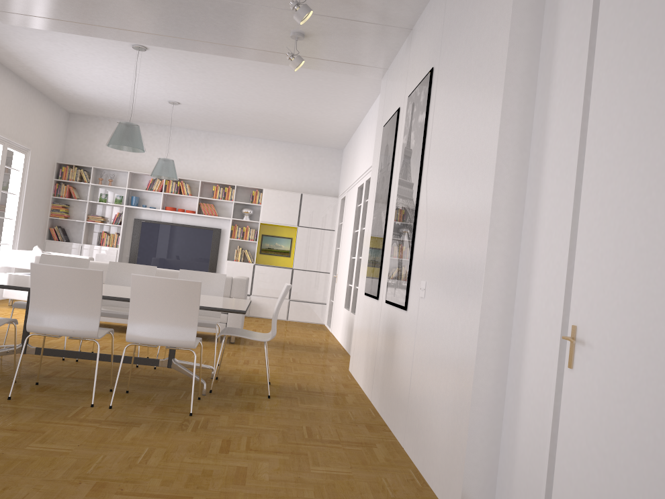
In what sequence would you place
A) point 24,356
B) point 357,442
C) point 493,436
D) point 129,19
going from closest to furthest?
point 493,436 → point 357,442 → point 24,356 → point 129,19

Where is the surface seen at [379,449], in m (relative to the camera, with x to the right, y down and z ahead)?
(0.30, 1.28, 3.84)

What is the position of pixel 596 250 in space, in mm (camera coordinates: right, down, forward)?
(941, 2, 2125)

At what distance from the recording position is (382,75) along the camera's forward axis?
6650mm

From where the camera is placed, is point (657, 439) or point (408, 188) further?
point (408, 188)

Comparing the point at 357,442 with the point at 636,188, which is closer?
the point at 636,188

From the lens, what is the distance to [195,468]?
313 cm

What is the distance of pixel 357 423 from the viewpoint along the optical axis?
174 inches

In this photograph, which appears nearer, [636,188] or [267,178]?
[636,188]

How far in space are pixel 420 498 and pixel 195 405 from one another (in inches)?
78.1

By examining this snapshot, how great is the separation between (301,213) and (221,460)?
8424mm

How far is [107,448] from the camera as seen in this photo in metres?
3.27

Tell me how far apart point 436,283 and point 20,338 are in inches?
191

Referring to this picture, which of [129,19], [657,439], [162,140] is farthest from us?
[162,140]

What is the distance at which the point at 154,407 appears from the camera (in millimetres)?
4206

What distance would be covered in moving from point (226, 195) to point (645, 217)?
10.1 meters

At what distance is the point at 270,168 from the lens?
11.9 meters

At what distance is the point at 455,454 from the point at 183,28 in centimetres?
486

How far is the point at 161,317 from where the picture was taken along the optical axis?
13.5 feet

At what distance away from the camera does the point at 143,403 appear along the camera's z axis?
4298mm

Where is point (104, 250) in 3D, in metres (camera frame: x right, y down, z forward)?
(-4.26, 0.02, 11.14)

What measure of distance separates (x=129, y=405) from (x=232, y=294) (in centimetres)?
344

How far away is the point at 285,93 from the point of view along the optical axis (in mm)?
8414
